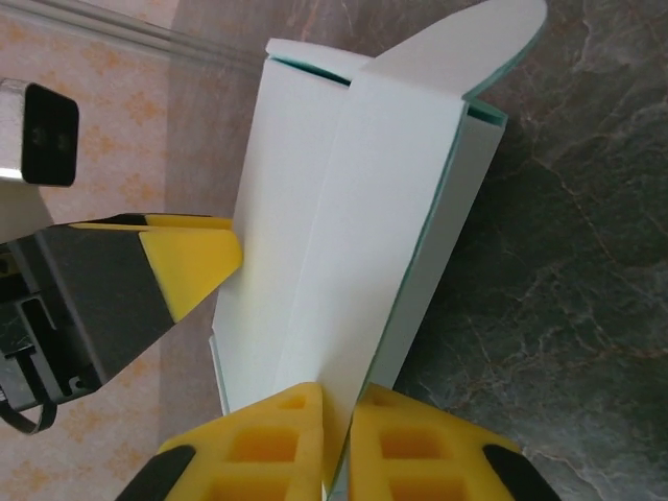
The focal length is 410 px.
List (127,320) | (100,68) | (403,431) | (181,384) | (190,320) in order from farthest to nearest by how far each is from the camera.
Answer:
(100,68) → (181,384) → (190,320) → (127,320) → (403,431)

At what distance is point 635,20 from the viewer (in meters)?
0.091

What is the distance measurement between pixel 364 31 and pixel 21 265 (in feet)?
0.545

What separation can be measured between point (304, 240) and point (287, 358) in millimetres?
36

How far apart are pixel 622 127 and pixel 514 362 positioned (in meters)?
0.065

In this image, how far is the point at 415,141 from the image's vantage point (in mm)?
69

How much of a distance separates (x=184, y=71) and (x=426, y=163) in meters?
0.558

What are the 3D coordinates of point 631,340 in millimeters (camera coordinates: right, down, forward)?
(65, 21, 89)

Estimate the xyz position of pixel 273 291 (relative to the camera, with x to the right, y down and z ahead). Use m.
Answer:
(-0.022, 0.016, 0.142)

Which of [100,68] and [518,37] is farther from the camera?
[100,68]

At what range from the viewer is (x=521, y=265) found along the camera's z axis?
113 millimetres

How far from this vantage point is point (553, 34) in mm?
107

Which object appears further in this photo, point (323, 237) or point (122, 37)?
point (122, 37)

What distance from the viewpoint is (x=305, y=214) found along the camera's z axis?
12.4 centimetres

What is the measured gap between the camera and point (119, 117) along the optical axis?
0.661m

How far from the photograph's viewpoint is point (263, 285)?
151mm

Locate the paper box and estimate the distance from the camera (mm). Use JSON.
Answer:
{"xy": [355, 208], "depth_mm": 83}

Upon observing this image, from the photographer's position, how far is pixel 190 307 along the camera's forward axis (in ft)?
0.499
